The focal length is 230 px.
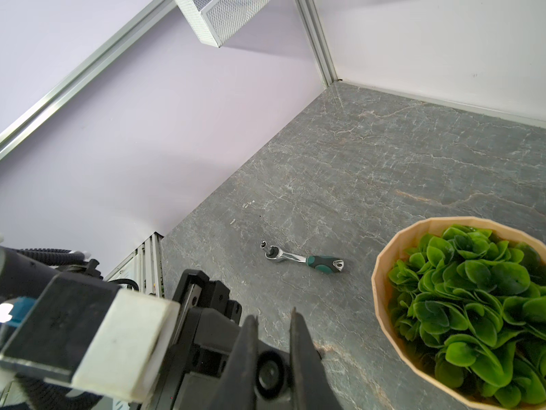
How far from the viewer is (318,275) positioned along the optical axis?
0.39m

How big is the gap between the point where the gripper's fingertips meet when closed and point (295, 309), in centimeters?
30.2

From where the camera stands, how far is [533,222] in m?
0.28

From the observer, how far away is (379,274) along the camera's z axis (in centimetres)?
23.4

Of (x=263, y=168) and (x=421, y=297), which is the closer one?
(x=421, y=297)

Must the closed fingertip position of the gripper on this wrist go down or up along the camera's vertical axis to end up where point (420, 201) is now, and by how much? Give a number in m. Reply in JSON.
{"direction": "up", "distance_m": 0.054}

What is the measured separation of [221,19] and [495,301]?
0.52m

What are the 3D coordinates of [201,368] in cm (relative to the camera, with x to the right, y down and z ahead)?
(-4.5, 9.5, 14.6)

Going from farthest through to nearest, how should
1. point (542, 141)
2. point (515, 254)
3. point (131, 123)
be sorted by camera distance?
point (131, 123)
point (542, 141)
point (515, 254)

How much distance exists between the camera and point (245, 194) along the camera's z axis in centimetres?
61.0

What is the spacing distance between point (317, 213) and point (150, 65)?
49.1cm

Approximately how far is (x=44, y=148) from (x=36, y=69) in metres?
0.15

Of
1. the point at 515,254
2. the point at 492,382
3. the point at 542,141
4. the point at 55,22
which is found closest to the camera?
the point at 492,382

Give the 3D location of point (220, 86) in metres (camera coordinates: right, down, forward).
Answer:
(-0.138, -0.296, 0.601)

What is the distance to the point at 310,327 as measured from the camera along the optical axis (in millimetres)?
350

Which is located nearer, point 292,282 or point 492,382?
point 492,382

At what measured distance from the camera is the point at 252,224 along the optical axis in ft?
1.76

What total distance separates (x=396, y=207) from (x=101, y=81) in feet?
2.12

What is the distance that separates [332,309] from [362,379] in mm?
83

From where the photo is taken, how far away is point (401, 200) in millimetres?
386

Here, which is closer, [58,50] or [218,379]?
[218,379]

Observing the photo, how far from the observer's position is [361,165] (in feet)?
1.53

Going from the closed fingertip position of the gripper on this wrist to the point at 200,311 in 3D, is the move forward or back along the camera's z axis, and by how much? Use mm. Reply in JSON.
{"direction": "forward", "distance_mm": 58}

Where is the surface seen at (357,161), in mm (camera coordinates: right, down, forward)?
(175, -86, 478)

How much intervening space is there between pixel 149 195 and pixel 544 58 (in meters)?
0.82

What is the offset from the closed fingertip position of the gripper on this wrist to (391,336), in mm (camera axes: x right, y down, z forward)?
(103, 58, 106)

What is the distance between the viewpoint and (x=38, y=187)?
1.770ft
